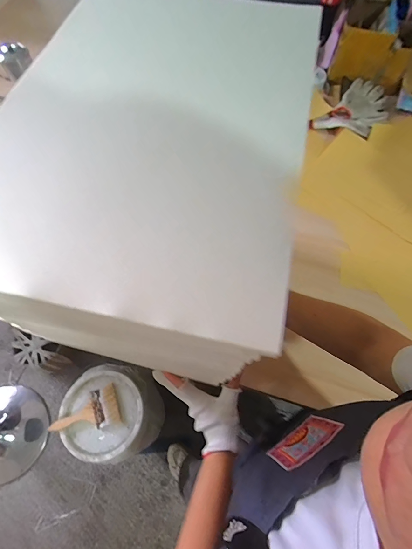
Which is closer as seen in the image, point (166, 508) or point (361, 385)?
point (361, 385)

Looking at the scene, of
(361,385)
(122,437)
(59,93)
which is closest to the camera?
(59,93)

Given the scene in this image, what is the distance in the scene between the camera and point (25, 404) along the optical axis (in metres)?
1.35

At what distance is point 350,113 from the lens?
0.82m

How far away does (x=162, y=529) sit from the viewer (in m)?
1.14

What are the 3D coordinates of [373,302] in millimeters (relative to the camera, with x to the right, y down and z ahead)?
(381, 64, 675)

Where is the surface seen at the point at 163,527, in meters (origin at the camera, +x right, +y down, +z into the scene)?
(-0.162, 0.971, 1.138)

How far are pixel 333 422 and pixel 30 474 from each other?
1.37 m

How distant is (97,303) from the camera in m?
0.19

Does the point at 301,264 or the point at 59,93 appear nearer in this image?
the point at 59,93

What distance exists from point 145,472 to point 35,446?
1.927 feet

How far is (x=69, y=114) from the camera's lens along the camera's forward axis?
281 mm

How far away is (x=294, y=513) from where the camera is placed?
0.24 metres

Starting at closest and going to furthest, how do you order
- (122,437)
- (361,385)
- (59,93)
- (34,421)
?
(59,93) → (361,385) → (122,437) → (34,421)

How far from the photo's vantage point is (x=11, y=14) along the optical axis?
3.379 ft

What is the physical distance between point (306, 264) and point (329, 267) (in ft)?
0.19

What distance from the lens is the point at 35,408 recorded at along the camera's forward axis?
1.37 meters

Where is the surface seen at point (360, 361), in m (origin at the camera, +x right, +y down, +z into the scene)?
(0.243, 0.137, 0.467)

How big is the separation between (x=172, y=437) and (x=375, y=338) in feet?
3.58

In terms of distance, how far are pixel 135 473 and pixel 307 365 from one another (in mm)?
997

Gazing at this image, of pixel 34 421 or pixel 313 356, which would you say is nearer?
pixel 313 356

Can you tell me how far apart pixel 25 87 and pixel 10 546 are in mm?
1565

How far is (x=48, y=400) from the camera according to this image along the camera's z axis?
4.379 ft
